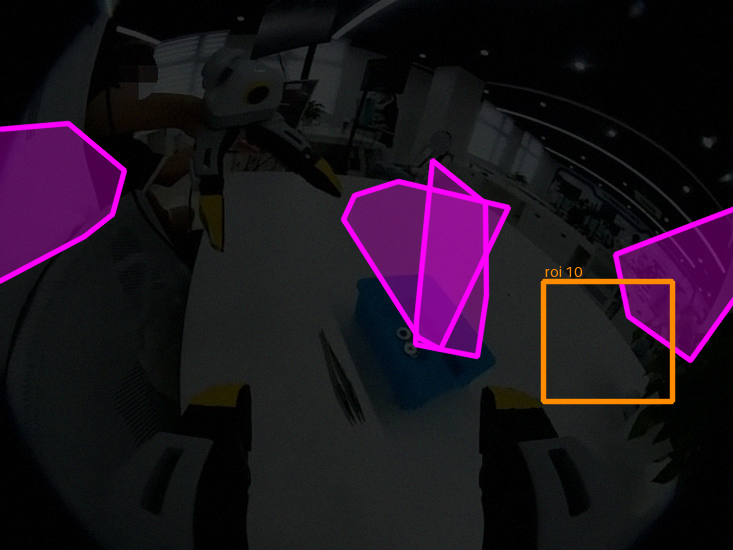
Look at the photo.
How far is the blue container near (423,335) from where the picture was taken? 0.33 m
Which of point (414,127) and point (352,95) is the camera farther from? point (414,127)
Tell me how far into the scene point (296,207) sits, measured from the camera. 0.55 m
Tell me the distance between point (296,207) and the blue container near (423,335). 0.42 m
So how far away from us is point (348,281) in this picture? 0.38 m
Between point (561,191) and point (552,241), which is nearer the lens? point (552,241)
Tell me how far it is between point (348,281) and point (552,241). 2.53 m
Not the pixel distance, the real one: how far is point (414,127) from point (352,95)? 1.44 m
